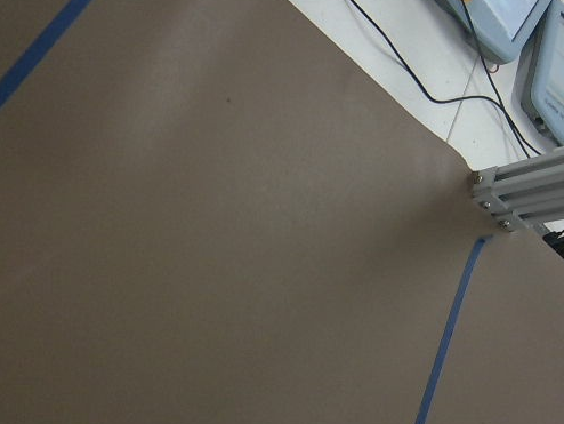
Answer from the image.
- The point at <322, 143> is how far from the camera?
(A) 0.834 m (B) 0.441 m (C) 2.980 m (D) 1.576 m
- B
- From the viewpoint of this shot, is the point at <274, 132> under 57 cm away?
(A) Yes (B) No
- A
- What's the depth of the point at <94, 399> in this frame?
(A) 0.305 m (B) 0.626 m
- A
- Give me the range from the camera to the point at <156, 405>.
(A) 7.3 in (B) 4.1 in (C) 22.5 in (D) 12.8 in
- D
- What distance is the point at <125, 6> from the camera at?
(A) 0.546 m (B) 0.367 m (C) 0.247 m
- B
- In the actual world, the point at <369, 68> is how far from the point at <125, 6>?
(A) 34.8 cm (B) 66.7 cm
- A
